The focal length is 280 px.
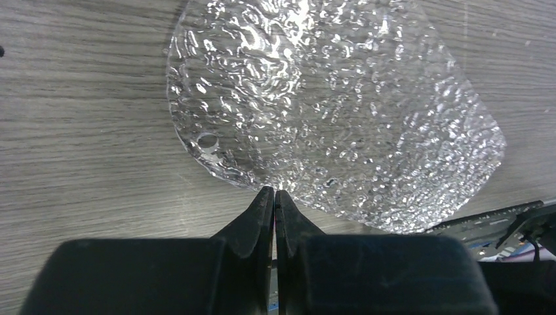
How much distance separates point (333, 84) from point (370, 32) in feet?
0.093

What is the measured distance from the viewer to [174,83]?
109mm

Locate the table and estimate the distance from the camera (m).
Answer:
[79,98], 0.100 m

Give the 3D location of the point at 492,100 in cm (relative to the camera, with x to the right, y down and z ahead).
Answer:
(14.8, -4.1, 19.3)

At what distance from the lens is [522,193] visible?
0.329m

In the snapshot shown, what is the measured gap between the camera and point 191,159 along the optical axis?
13.3cm

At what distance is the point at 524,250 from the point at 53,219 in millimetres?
593

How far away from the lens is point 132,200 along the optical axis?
0.135 metres

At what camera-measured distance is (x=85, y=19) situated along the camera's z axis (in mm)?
87

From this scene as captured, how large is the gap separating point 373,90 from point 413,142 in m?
0.064

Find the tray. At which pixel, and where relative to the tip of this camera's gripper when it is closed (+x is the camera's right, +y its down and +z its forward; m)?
(328, 111), offset (0.029, -0.043, -0.001)

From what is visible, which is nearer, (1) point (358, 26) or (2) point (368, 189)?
(1) point (358, 26)

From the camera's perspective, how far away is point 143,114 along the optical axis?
11.2cm

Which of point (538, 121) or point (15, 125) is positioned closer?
point (15, 125)

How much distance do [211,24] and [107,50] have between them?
0.036 meters

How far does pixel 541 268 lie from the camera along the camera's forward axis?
155mm

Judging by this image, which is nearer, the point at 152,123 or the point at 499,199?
the point at 152,123

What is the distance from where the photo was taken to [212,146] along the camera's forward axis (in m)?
0.132

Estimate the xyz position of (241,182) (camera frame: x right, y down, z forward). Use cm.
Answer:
(-1.9, 1.2, 15.2)
